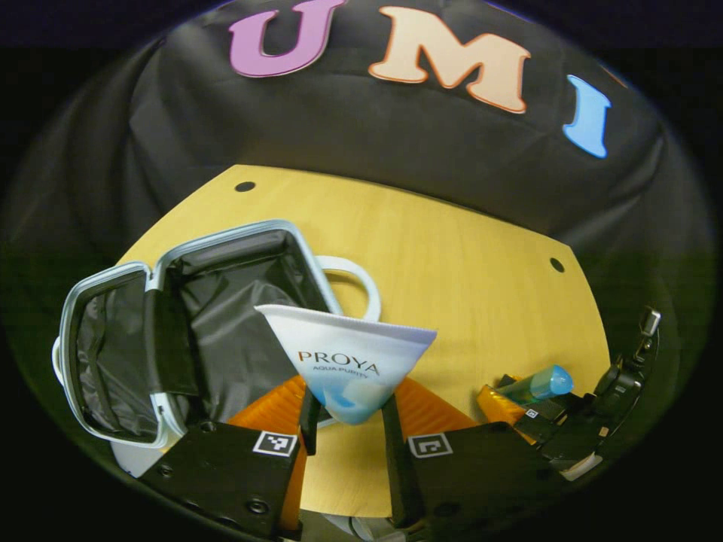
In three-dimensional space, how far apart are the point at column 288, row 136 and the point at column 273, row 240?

37.2 cm.

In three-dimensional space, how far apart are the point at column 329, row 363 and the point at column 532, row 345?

41.5 cm.

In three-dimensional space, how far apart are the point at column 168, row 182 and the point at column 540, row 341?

124.3 cm.

